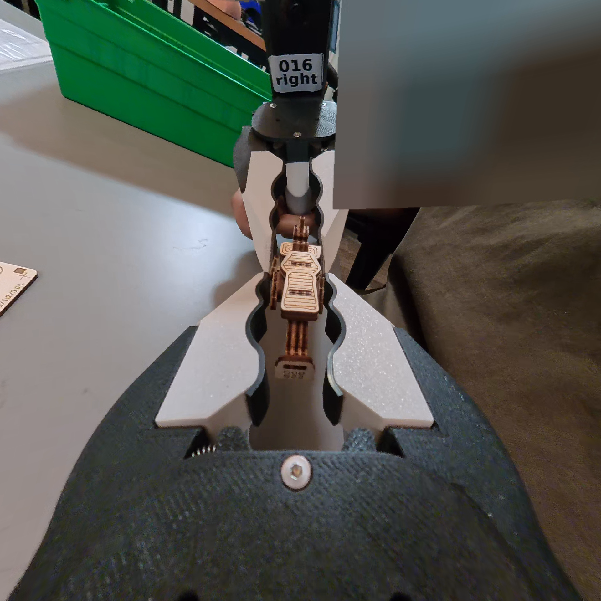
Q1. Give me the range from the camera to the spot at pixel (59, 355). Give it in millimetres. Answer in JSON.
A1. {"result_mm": 139}

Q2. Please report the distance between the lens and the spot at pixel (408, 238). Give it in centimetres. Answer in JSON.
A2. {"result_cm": 26}

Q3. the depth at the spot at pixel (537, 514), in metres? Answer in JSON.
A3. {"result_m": 0.11}

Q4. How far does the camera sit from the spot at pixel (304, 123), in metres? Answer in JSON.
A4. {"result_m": 0.19}

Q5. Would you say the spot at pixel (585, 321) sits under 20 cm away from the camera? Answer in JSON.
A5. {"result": true}

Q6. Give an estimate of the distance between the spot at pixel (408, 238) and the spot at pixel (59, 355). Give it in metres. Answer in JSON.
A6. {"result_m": 0.28}

